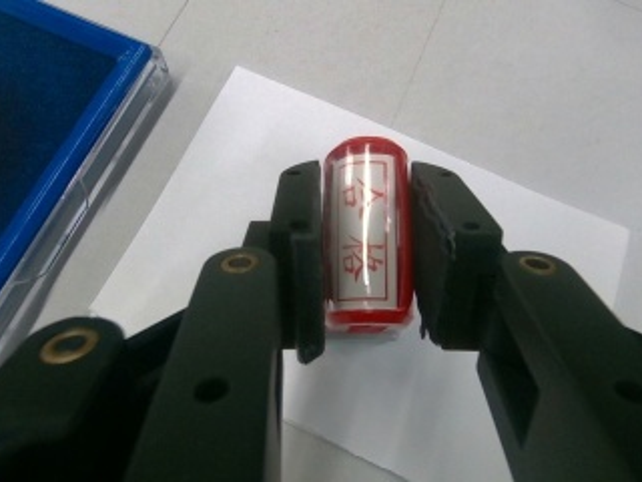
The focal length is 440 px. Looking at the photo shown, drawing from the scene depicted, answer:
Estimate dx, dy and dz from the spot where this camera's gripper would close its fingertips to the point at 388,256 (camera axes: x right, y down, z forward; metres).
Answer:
(0.007, 0.008, -0.007)

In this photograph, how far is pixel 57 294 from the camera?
138 millimetres

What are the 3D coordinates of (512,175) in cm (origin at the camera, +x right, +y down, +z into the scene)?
(6.9, -2.3, 15.4)

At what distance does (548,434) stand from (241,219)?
108 mm

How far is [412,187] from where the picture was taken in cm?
10.7

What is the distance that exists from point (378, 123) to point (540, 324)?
0.109 metres

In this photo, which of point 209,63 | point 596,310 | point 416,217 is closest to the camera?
point 596,310

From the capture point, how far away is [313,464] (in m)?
0.128

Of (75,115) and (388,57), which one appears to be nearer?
(75,115)

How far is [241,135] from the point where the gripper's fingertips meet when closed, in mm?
65

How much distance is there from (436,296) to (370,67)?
0.354 feet

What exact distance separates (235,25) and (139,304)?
10.9 cm

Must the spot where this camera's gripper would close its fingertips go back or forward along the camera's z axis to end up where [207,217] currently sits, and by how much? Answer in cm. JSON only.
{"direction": "forward", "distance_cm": 3.7}

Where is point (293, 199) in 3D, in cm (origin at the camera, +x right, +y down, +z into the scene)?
(-0.6, -0.9, 9.7)

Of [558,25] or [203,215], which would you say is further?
[558,25]

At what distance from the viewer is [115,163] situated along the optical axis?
0.149 meters

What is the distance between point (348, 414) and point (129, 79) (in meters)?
0.126

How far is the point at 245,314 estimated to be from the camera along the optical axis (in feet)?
0.224

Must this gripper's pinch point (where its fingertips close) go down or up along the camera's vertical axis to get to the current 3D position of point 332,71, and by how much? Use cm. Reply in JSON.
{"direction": "up", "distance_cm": 5.9}

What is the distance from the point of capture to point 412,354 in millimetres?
136

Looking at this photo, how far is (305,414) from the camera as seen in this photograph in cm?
13.0

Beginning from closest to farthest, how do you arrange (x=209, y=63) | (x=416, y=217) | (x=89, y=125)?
(x=416, y=217) → (x=89, y=125) → (x=209, y=63)

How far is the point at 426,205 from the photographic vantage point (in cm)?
9.6

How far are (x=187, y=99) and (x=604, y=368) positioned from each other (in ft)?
0.487

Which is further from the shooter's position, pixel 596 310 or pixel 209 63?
pixel 209 63

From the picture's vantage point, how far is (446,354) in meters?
0.136

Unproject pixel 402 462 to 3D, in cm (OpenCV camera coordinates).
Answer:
(2.4, 6.6, 12.8)
